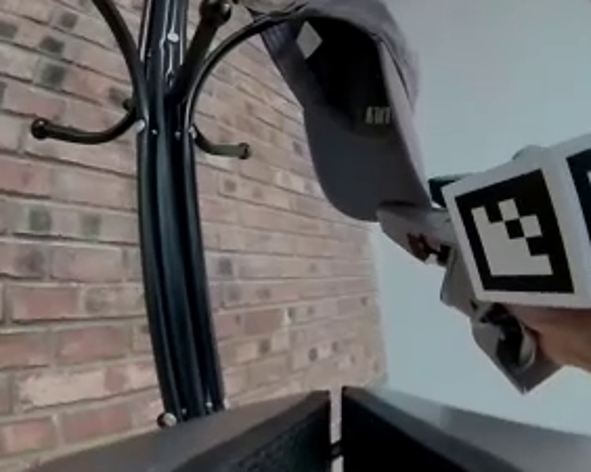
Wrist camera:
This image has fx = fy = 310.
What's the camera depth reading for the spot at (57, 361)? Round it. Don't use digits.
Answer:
Thirty-nine centimetres
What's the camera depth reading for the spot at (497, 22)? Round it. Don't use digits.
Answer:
Ninety-three centimetres
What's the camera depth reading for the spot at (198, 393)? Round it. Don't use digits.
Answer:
Twenty-five centimetres
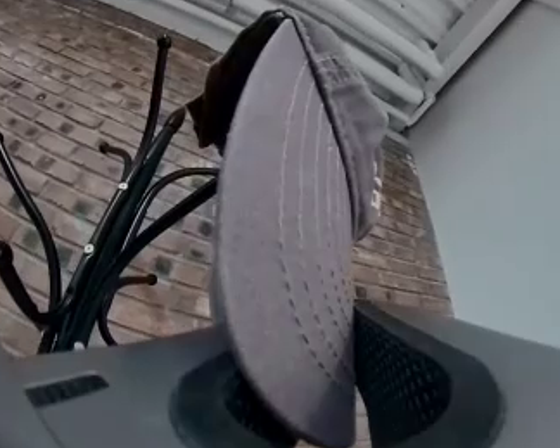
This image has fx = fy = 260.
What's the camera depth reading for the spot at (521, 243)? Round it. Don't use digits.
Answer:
Sixty-four centimetres
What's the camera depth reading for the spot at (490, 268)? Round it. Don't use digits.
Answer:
Seventy-four centimetres
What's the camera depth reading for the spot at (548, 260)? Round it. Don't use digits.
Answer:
Fifty-three centimetres
